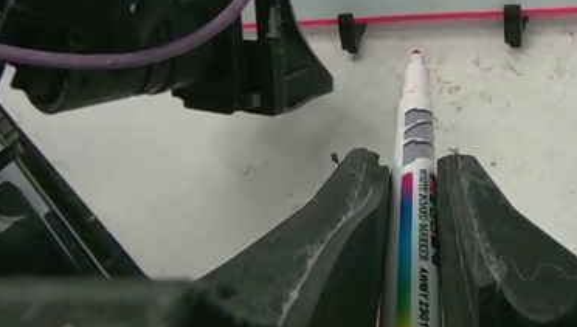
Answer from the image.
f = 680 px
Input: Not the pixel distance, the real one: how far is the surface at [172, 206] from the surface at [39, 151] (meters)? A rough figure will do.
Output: 0.18 meters
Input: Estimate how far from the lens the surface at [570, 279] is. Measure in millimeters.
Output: 73 millimeters
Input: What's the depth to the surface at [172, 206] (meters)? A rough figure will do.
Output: 0.58 meters
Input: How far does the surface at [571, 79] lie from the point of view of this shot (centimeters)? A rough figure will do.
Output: 47 centimeters
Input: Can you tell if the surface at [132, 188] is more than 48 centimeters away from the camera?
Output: Yes
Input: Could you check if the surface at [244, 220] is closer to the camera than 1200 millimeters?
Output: Yes
